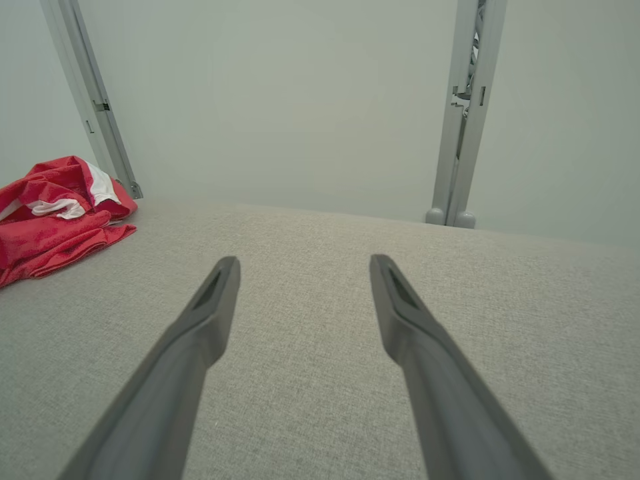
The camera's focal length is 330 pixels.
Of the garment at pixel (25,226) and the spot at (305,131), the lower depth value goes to the garment at pixel (25,226).
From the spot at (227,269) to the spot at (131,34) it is 1.044 m.
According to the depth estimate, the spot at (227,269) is 0.100 m from the camera.
